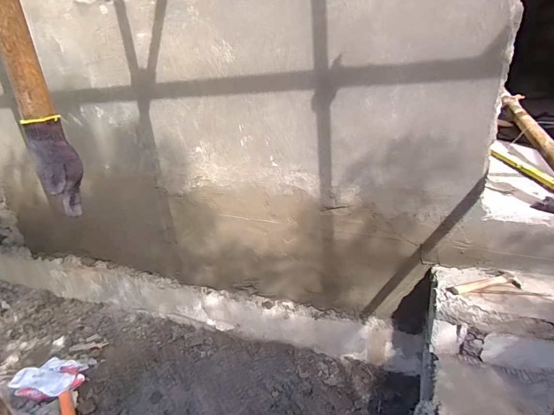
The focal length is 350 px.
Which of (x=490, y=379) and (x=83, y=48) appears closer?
(x=490, y=379)

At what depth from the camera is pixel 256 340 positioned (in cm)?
194.7

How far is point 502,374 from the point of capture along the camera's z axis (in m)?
1.239

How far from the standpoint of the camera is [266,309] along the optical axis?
1.855m

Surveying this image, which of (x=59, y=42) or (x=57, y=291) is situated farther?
(x=57, y=291)

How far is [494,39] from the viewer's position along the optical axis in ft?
3.559

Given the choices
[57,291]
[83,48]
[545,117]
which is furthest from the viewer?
[57,291]

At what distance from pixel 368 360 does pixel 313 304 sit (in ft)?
1.244

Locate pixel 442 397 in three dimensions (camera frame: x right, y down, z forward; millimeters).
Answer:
(550, 634, 1173)

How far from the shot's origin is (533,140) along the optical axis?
1.093m

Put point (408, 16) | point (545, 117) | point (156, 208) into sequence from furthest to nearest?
point (545, 117) → point (156, 208) → point (408, 16)

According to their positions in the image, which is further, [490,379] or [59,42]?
[59,42]

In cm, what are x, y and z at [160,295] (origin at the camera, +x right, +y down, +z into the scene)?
(-69.3, 52.3, 208.9)

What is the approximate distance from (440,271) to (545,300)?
0.340 meters

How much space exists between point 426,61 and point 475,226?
63.3 cm

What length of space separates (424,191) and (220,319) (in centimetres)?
129.6

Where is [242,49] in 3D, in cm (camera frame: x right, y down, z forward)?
(-13.4, -61.4, 136.5)

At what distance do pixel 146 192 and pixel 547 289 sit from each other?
1762 mm

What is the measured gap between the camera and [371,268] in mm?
1568

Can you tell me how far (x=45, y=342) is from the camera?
2.055 metres

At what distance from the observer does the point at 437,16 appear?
112.0 centimetres

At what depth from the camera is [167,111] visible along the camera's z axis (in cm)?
156.2

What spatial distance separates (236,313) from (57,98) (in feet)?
4.592
